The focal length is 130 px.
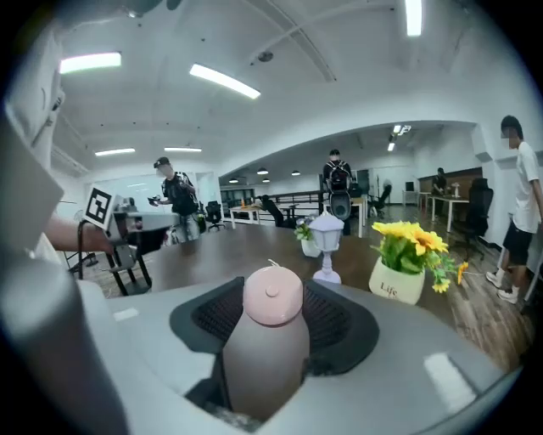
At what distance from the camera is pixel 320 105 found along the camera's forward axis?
6.934 ft

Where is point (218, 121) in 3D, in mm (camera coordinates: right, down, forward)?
(-1757, -2974, 3286)

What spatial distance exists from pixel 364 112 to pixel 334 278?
284.8 cm

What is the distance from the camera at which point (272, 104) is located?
277.4 cm

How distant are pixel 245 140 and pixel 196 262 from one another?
431.1cm

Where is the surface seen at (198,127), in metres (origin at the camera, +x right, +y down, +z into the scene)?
(-2.511, -2.922, 3.390)

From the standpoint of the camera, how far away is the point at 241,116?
3248 mm

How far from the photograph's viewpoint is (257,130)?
11.060ft

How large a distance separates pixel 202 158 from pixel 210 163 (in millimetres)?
428

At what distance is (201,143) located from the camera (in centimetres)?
445.6

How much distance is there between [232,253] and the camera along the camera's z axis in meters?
0.58

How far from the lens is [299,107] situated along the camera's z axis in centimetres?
240.4

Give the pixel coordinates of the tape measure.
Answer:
(271, 299)

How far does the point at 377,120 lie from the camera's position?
153.7cm

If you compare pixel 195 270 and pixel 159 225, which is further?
pixel 195 270

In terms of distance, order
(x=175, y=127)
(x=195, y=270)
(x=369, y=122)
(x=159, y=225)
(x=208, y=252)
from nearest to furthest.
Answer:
(x=159, y=225), (x=195, y=270), (x=208, y=252), (x=369, y=122), (x=175, y=127)

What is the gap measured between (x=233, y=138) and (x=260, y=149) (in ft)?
5.18

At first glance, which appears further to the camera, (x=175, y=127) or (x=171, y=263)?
(x=175, y=127)
